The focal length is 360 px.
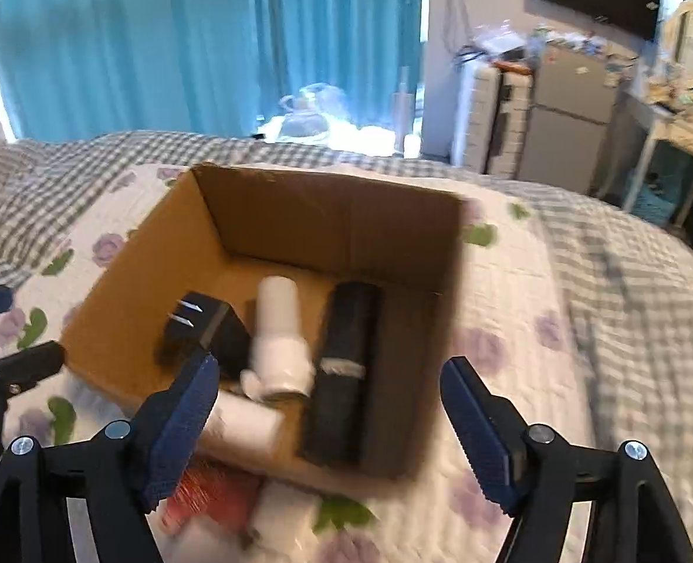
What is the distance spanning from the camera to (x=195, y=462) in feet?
0.757

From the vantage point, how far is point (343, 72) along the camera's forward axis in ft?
6.093

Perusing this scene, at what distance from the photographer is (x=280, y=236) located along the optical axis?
1.017ft

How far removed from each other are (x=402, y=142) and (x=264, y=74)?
929mm

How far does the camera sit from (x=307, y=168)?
43.0cm

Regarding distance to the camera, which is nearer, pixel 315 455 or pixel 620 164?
pixel 315 455

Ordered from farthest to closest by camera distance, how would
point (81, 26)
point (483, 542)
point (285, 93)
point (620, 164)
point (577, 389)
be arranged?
point (285, 93)
point (620, 164)
point (81, 26)
point (577, 389)
point (483, 542)

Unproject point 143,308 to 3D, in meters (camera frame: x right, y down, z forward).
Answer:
(-0.153, 0.022, 0.244)

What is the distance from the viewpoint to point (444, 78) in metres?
1.679

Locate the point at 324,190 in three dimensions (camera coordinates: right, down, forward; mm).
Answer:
(-16, -67, 260)

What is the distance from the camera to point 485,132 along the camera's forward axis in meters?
1.438

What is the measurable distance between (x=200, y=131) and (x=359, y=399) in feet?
5.340

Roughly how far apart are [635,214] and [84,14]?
2.480 metres

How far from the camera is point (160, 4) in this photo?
0.956m

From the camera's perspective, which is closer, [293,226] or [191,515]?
[191,515]

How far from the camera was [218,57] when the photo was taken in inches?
56.81

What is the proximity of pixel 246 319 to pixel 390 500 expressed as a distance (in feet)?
0.617

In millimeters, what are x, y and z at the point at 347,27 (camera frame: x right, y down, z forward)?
(18, -1416, 1665)

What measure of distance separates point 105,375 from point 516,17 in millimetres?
2041

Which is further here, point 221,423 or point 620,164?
point 620,164

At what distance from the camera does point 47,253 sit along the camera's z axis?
1.030ft

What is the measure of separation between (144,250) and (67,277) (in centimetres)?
16.9

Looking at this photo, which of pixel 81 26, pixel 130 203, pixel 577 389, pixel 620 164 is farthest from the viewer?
pixel 620 164
